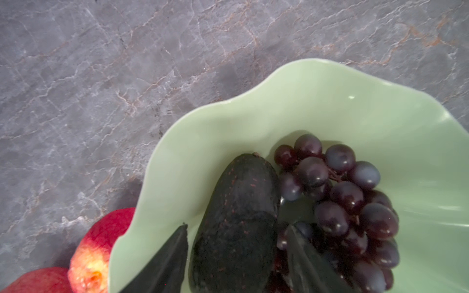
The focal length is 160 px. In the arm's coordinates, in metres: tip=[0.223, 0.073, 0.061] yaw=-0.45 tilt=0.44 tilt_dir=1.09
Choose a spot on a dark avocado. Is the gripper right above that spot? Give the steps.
Dark avocado: at (238, 215)
Where the gripper would land: (234, 235)
Error right in the picture ≈ 0.003 m
Error up in the picture ≈ 0.012 m
Picture right, in the arm's axes = (cos(yaw), sin(yaw)) = (cos(-0.45), sin(-0.45)) = (0.900, -0.435)
Picture up, in the arm's axes = (-sin(yaw), cos(yaw)) = (0.435, 0.900)
Move = error right * picture right + error up * picture up = 0.003 * (0.900, -0.435) + 0.012 * (0.435, 0.900) = (0.008, 0.009) m
Target = tip + move = (0.223, 0.073) + (0.008, 0.009) = (0.231, 0.082) m
Distance to move = sqrt(0.008^2 + 0.009^2) = 0.012 m
Lined up (within 0.02 m)? 0.012 < 0.02, so yes
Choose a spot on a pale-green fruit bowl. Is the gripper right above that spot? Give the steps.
Pale-green fruit bowl: at (304, 101)
Where the gripper would land: (234, 235)
Error right in the picture ≈ 0.041 m
Error up in the picture ≈ 0.071 m
Picture right, in the arm's axes = (cos(yaw), sin(yaw)) = (cos(-0.45), sin(-0.45)) = (0.900, -0.435)
Picture up, in the arm's axes = (-sin(yaw), cos(yaw)) = (0.435, 0.900)
Move = error right * picture right + error up * picture up = 0.041 * (0.900, -0.435) + 0.071 * (0.435, 0.900) = (0.068, 0.046) m
Target = tip + move = (0.223, 0.073) + (0.068, 0.046) = (0.291, 0.119) m
Distance to move = sqrt(0.068^2 + 0.046^2) = 0.082 m
Lined up (within 0.02 m)? 0.082 >= 0.02, so no
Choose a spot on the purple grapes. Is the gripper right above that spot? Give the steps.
Purple grapes: at (350, 198)
Where the gripper would land: (234, 235)
Error right in the picture ≈ 0.070 m
Error up in the picture ≈ 0.017 m
Picture right, in the arm's axes = (cos(yaw), sin(yaw)) = (cos(-0.45), sin(-0.45)) = (0.900, -0.435)
Picture up, in the arm's axes = (-sin(yaw), cos(yaw)) = (0.435, 0.900)
Move = error right * picture right + error up * picture up = 0.070 * (0.900, -0.435) + 0.017 * (0.435, 0.900) = (0.070, -0.015) m
Target = tip + move = (0.223, 0.073) + (0.070, -0.015) = (0.293, 0.058) m
Distance to move = sqrt(0.070^2 + (-0.015)^2) = 0.072 m
Lined up (within 0.02 m)? 0.072 >= 0.02, so no
